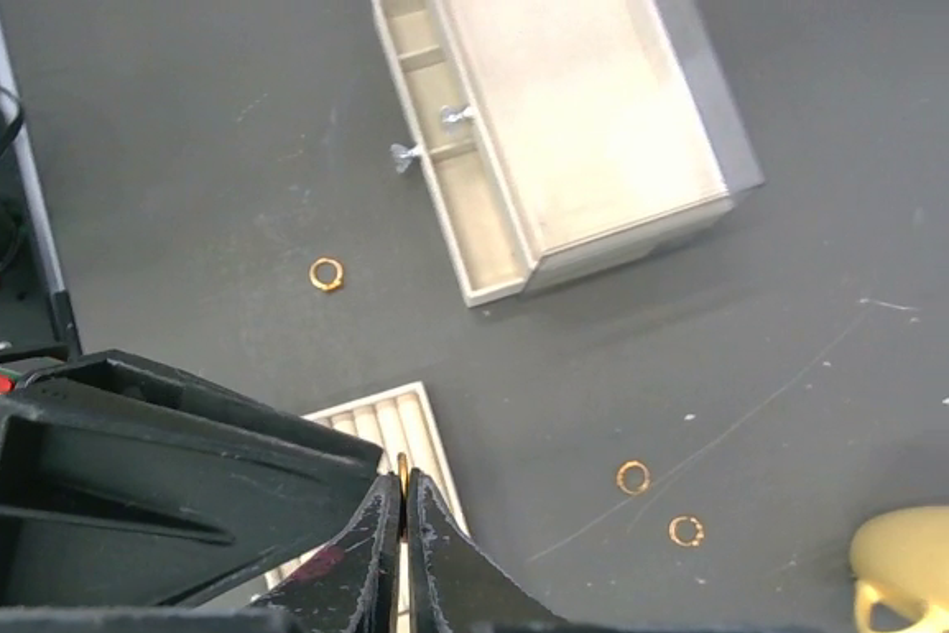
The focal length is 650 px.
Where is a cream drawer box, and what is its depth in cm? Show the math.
Position in the image: (578, 130)
Edge pixels: (397, 163), (718, 64)
Size in the image = √((718 − 397)² + (163 − 64)²) = 336 px
Physical size ≈ 20.8 cm
Distance from the camera = focal length × physical size / size in the image = 650 × 20.8 / 336 = 40.2 cm
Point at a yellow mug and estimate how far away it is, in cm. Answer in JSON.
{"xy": [900, 551], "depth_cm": 38.7}
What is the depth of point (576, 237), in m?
0.368
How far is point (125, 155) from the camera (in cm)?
47.0
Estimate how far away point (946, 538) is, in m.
0.358
